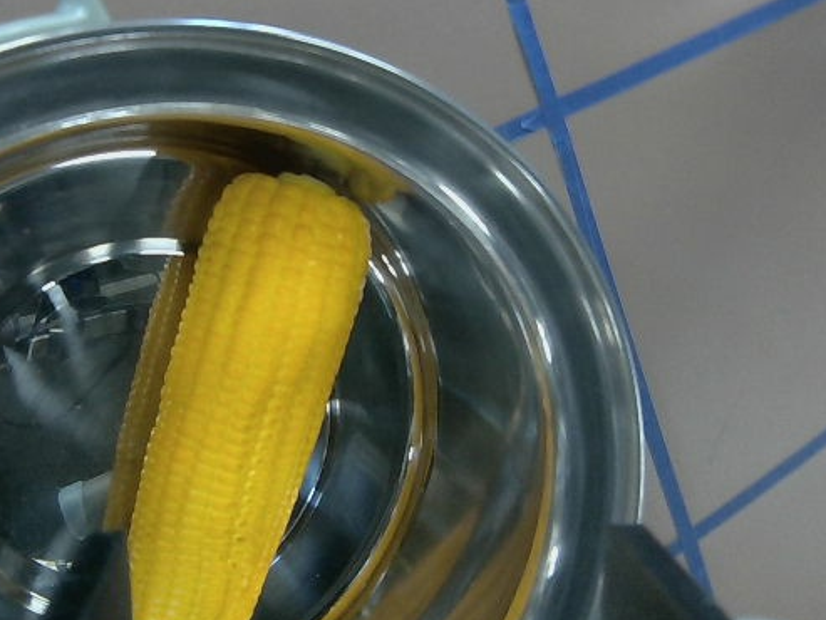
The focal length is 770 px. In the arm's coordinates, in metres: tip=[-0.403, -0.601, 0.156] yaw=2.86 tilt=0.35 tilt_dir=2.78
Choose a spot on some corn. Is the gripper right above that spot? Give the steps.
Corn: pixel (273, 297)
Spot straight below the gripper: (268, 446)
Error right in the picture: about 0.002 m
Error up in the picture: about 0.042 m
Picture right, in the arm's axes = (cos(yaw), sin(yaw)) = (cos(2.86), sin(2.86)) = (-0.961, 0.278)
Picture up, in the arm's axes = (-sin(yaw), cos(yaw)) = (-0.278, -0.961)
Move = error right * picture right + error up * picture up = 0.002 * (-0.961, 0.278) + 0.042 * (-0.278, -0.961) = (-0.014, -0.040) m
New position = tip + move = (-0.403, -0.601) + (-0.014, -0.040) = (-0.417, -0.641) m
Distance to move = sqrt((-0.014)^2 + (-0.040)^2) = 0.042 m
Lined up (within 0.02 m)? 0.042 >= 0.02, so no
